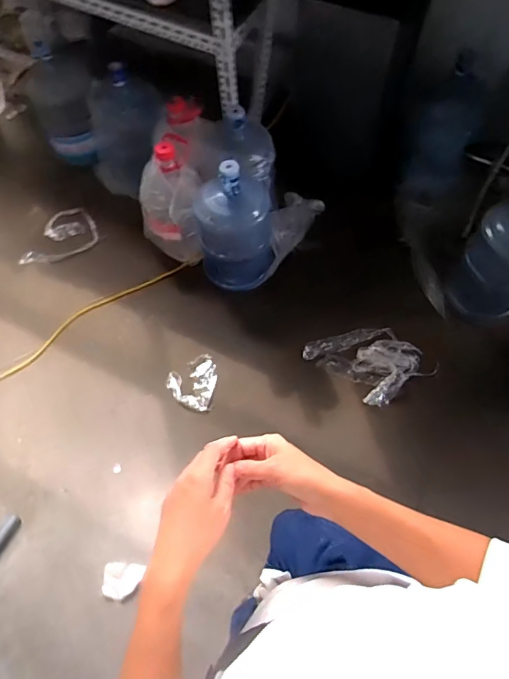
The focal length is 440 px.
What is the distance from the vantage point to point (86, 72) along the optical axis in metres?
1.719

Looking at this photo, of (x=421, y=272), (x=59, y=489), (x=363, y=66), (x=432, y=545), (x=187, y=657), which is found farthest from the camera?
(x=421, y=272)

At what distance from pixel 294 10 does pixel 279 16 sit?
0.204ft

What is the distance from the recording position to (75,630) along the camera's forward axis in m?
1.189

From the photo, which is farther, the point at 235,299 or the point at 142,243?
the point at 142,243

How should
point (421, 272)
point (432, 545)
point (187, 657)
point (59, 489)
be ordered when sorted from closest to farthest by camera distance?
point (432, 545) < point (187, 657) < point (59, 489) < point (421, 272)

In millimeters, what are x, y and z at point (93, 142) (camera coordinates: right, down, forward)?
(-652, -790, 1818)

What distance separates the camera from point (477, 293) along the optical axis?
1.567 m

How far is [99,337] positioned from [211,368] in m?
0.430

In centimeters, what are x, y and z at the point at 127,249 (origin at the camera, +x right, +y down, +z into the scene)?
(-56.7, -39.8, 198.9)

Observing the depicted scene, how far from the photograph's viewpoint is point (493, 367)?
1.539 meters

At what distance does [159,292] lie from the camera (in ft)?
5.724

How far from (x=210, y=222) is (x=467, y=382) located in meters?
1.022

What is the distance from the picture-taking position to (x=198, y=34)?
4.900ft

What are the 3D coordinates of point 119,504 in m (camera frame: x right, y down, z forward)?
(-0.420, 0.515, 1.342)

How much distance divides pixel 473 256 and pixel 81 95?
1.536m

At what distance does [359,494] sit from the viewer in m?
0.414

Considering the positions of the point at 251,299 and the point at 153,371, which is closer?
the point at 153,371

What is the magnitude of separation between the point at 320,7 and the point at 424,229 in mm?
850

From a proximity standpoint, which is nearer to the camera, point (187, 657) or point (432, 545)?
point (432, 545)

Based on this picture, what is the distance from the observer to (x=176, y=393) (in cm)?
149.7

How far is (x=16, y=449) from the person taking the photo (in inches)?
55.58

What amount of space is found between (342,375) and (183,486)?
3.907ft
